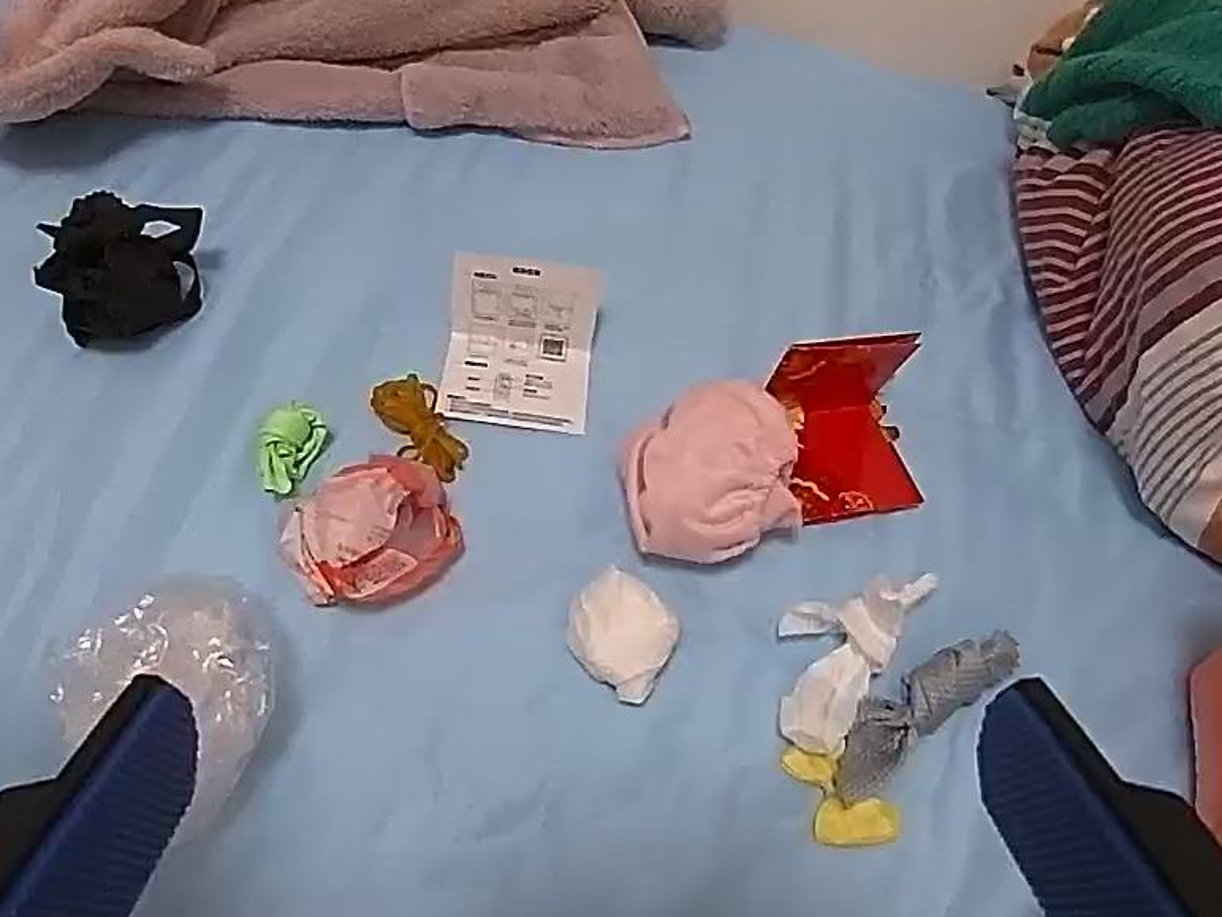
Coming at the tissue ball from the same side as the wrappers: is that the right or left in the camera image? Answer: right
In a left-right mirrored copy of this photo, which side shows the wrappers, right or left? Answer: left
